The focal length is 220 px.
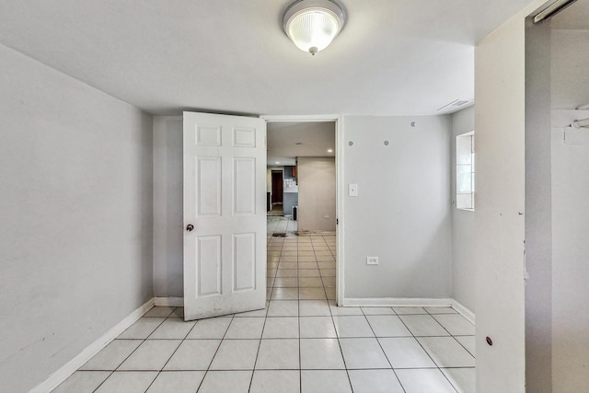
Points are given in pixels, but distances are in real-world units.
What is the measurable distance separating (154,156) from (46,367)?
192 centimetres

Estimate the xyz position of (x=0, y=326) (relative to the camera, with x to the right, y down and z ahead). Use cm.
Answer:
(-164, 72, 124)

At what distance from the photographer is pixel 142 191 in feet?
7.75

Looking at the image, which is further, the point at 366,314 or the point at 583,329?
the point at 366,314

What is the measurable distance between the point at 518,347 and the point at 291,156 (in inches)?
229

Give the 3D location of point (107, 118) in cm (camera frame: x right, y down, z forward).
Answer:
(-163, -68, 193)

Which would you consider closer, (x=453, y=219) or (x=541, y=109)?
(x=541, y=109)

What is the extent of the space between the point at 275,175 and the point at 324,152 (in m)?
6.12

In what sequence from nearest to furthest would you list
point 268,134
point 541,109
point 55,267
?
point 541,109, point 55,267, point 268,134

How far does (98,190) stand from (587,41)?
321 centimetres

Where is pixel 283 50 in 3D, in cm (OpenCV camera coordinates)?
(-6, -85, 129)

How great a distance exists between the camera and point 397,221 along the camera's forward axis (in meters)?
2.53

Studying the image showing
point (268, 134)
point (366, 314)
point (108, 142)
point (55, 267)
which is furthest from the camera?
point (268, 134)

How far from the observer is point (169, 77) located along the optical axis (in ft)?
5.30

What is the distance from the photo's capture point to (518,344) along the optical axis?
3.39 feet

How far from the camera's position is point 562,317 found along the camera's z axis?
103cm

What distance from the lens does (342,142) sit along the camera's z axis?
2523mm

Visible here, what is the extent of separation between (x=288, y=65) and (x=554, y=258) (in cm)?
175

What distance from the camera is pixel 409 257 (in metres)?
2.52

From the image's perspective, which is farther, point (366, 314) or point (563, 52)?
point (366, 314)

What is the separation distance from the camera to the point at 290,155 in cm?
623

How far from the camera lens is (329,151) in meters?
5.56

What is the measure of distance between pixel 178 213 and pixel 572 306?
3.05m
